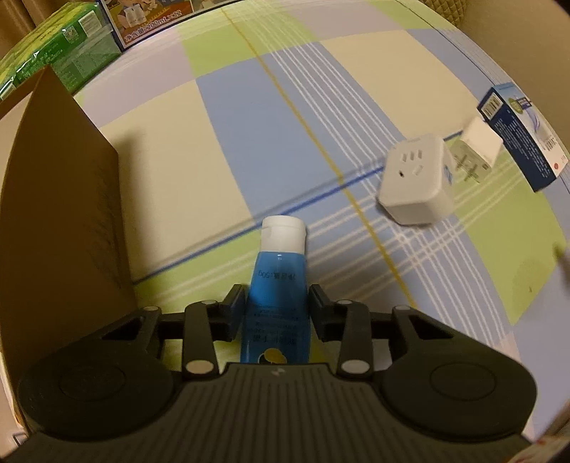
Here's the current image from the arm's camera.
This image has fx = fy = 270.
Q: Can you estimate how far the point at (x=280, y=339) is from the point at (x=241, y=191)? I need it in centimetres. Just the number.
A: 11.0
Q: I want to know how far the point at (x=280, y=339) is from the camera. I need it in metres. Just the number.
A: 0.125
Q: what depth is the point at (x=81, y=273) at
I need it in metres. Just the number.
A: 0.112
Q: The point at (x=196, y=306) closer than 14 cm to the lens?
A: yep
